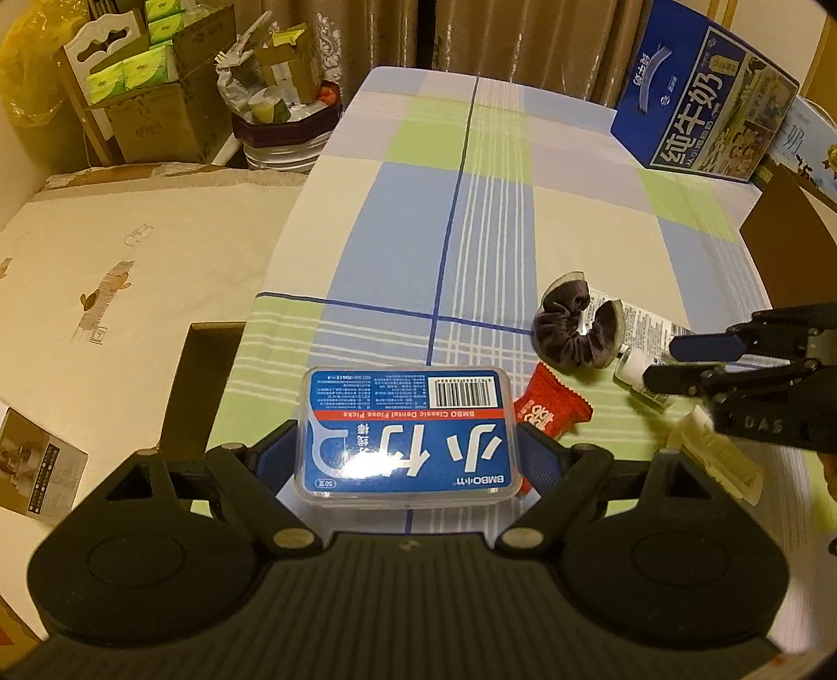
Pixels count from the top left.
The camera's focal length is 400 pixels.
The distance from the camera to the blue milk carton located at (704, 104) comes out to 30.8 cm.
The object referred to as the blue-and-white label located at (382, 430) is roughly 7.3 cm long.
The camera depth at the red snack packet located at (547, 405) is 20.4 cm.
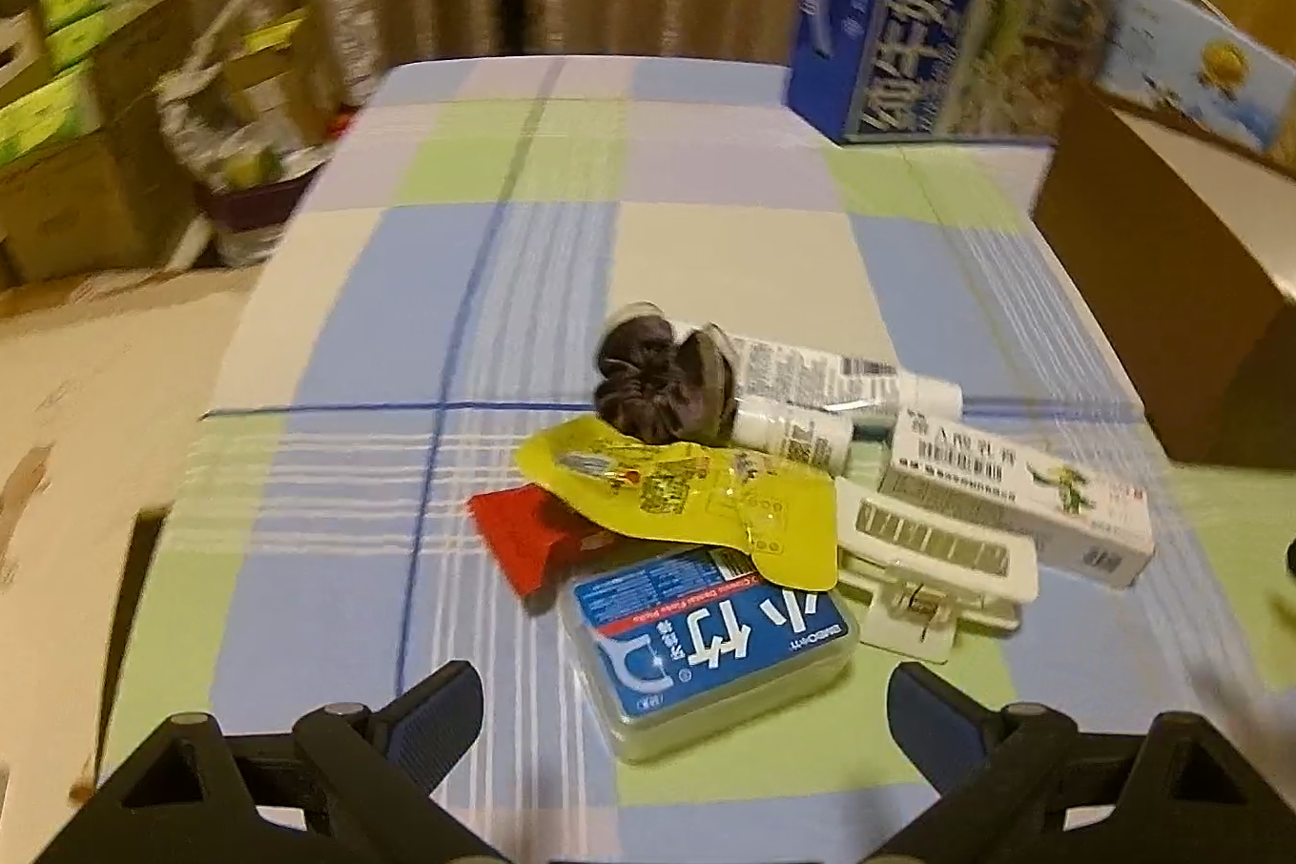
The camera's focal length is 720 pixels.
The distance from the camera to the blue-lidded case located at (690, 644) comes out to 20.8 cm.
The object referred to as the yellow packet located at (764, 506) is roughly 10.8 cm long.
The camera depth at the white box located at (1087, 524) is 26.0 cm.
